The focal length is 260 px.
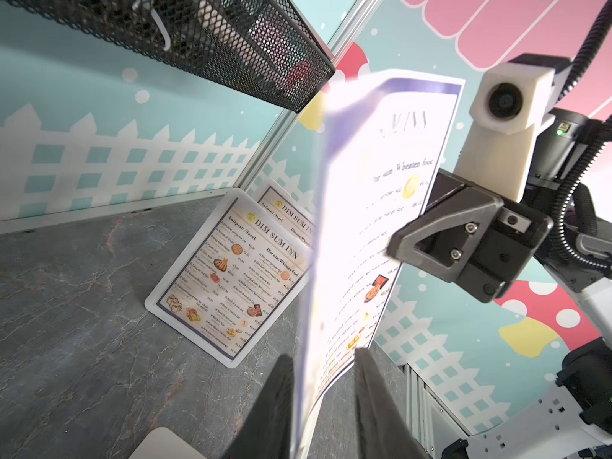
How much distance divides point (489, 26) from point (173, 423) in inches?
34.75

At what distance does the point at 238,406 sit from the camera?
39.6 cm

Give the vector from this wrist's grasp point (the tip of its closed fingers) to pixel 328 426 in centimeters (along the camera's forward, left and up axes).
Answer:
(37.5, -3.6, -28.6)

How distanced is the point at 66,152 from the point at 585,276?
2.054ft

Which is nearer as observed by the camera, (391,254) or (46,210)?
(391,254)

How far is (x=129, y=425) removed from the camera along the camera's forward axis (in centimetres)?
30.9

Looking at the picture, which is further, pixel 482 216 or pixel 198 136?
pixel 198 136

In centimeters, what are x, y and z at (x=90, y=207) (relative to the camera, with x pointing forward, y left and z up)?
(47.3, 37.7, 3.6)

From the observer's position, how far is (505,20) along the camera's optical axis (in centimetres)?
51.9

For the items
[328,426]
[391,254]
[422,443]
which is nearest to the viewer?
[391,254]

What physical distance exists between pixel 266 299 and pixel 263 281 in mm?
27

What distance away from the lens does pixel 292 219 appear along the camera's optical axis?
476 mm

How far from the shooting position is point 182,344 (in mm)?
403

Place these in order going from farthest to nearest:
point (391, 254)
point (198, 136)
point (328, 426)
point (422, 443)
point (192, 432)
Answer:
point (422, 443)
point (198, 136)
point (328, 426)
point (192, 432)
point (391, 254)

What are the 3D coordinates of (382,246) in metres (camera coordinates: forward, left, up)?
(0.147, -0.045, -0.009)

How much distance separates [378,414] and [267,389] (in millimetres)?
31

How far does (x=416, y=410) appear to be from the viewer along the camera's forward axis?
2.149ft

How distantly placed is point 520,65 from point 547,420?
457mm

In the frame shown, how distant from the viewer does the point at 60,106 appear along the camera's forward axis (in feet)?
1.089

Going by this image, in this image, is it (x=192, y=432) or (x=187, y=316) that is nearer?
(x=192, y=432)

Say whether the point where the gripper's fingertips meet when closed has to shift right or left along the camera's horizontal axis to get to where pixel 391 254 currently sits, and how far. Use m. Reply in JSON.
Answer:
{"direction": "right", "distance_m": 0.046}

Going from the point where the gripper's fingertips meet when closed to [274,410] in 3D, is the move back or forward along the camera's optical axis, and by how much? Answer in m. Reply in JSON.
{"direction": "back", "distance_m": 0.028}

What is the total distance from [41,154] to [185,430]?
0.383 m

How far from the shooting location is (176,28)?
0.178 meters

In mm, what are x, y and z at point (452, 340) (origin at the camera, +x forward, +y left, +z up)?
(706, -414, -291)

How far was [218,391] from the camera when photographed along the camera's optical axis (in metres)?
0.393

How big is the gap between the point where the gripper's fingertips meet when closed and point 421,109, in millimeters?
104
